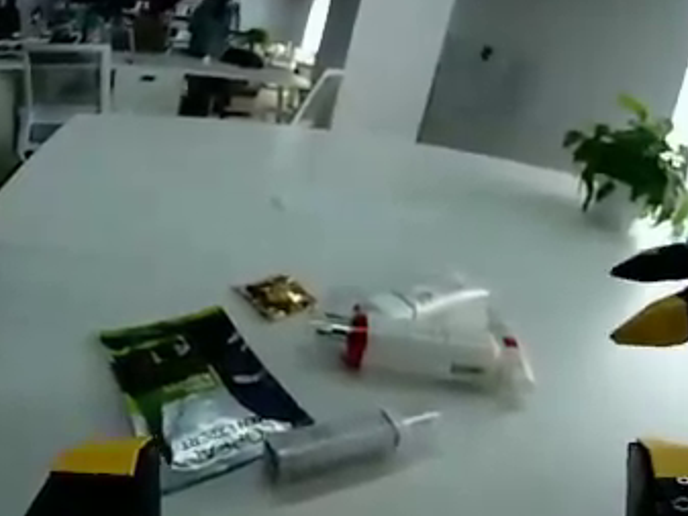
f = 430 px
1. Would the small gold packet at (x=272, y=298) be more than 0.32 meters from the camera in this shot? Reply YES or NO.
YES.
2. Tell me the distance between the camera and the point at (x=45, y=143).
0.709 meters.
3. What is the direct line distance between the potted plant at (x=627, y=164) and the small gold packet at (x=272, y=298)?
0.961 meters.
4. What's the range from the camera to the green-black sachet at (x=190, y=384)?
0.296 meters.
